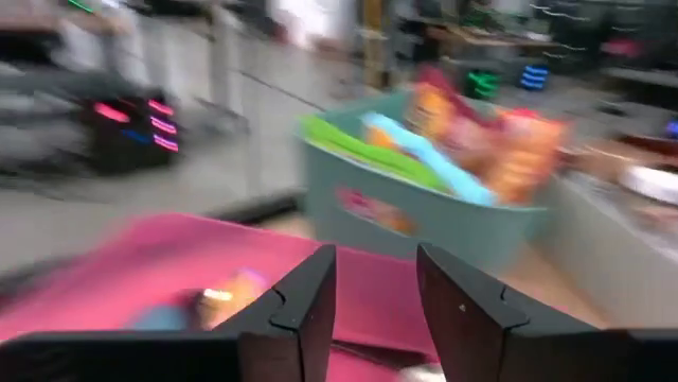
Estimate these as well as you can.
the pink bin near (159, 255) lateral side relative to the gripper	Left.
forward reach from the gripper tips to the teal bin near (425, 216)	8.1 cm.
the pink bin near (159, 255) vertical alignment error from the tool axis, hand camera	6.0 cm down.
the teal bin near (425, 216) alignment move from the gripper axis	3.7 cm right and 2.2 cm down.
